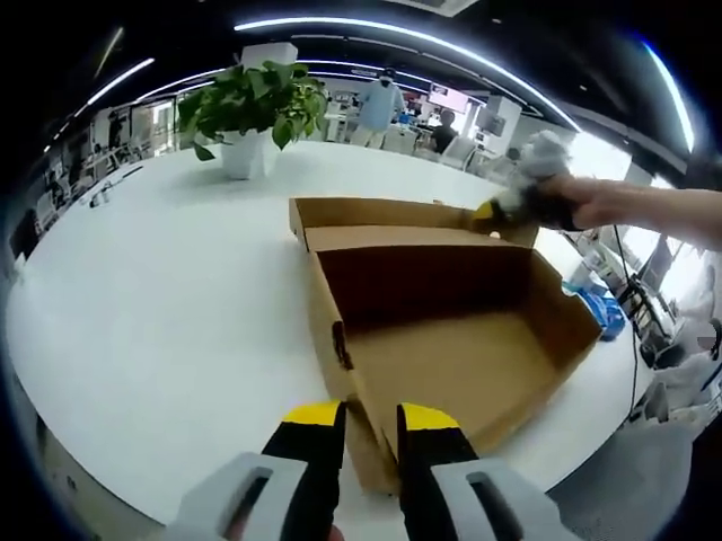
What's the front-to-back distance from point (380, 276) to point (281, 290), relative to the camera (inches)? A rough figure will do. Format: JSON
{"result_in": 2}
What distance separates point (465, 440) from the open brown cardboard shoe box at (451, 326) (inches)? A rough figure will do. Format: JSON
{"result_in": 7}
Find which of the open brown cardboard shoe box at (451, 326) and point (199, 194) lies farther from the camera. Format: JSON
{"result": "point (199, 194)"}
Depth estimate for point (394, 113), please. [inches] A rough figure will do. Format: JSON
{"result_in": 84}
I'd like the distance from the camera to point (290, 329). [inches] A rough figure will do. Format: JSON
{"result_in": 8}
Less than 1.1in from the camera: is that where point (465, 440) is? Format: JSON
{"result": false}
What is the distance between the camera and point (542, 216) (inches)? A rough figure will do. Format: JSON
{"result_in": 10}
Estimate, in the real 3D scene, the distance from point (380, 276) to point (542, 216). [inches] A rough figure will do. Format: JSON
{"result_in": 10}
